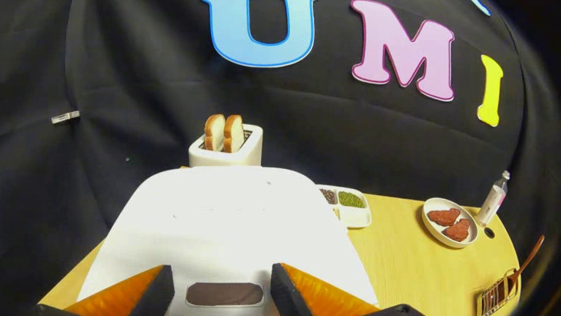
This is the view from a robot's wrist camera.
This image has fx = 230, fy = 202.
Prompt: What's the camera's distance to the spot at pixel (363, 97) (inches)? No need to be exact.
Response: The camera is 23 inches from the spot at pixel (363, 97).

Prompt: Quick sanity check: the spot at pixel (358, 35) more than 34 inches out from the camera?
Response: No

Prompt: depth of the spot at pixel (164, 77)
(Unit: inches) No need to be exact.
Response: The camera is 22 inches from the spot at pixel (164, 77).

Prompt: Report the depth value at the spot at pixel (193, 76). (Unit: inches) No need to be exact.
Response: 22 inches from the camera.

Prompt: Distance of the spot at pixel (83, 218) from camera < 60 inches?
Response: Yes

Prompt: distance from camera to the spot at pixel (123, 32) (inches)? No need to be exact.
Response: That's 19 inches.

